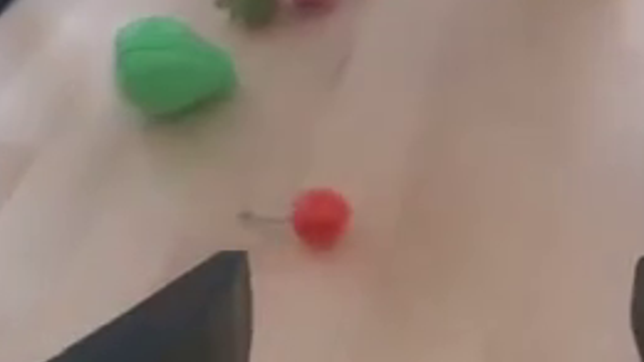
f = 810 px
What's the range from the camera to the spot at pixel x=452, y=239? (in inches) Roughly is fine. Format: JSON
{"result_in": 14}

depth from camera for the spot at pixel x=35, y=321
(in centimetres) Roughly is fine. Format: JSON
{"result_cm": 34}

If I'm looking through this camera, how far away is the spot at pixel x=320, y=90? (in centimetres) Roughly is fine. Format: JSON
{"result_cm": 43}

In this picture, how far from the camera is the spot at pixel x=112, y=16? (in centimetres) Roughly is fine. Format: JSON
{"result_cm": 50}

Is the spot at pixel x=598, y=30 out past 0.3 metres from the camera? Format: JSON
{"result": true}

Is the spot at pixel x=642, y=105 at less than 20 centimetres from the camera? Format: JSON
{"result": false}

